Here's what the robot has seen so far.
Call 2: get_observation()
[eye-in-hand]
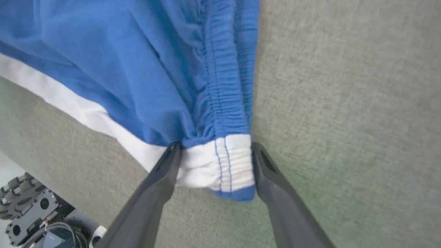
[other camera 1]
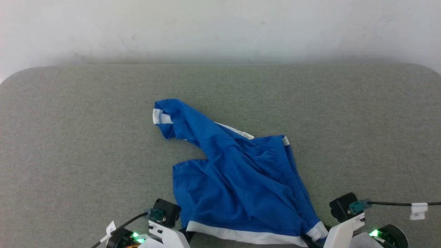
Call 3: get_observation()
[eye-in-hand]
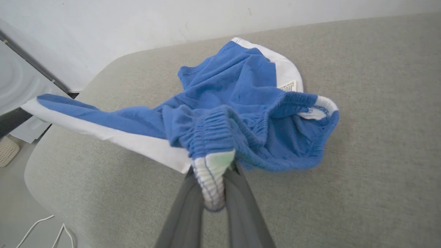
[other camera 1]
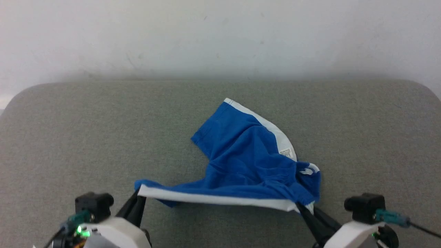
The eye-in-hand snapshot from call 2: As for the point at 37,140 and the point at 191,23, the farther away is the point at 37,140.
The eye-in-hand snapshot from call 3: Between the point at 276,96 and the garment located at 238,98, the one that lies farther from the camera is the garment located at 238,98.
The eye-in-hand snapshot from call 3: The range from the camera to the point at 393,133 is 17.7 cm.
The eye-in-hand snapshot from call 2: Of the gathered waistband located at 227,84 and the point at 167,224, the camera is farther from the point at 167,224.
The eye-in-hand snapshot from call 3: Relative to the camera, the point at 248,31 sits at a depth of 55.4 cm.
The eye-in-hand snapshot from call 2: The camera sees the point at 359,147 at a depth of 9.4 cm.
